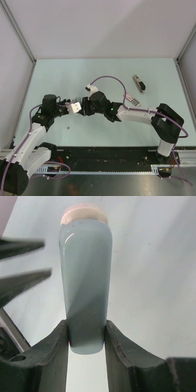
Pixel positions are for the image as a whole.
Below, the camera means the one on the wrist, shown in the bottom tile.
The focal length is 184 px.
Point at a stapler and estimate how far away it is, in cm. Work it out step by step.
Position in the image: (86, 279)
Edge pixels: (62, 278), (109, 278)
Apparent span = 109 - 62 = 47 px
Real span ~ 2.8 cm
Distance from the camera = focal length * real span / apparent span = 184 * 2.8 / 47 = 11.0 cm
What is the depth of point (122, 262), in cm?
27.1
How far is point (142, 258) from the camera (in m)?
0.253
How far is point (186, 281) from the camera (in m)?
0.220
